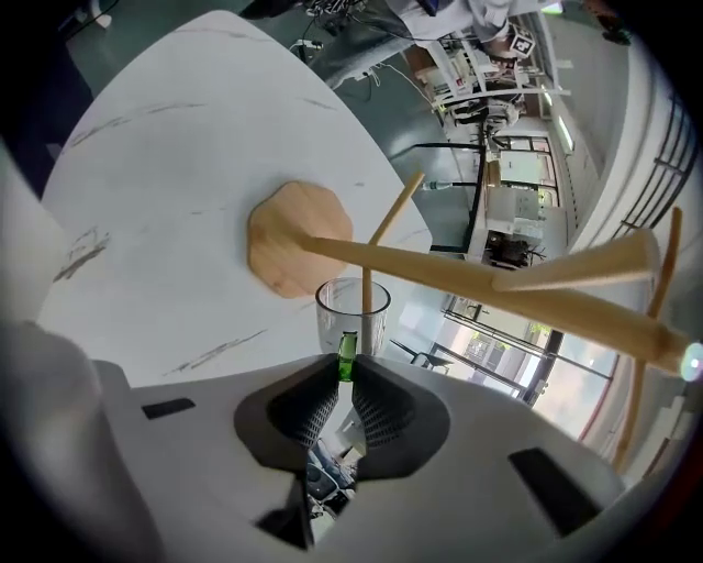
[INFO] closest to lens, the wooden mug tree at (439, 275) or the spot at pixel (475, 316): the wooden mug tree at (439, 275)
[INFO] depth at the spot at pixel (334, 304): 14.1 cm
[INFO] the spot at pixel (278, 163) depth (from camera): 17.9 cm
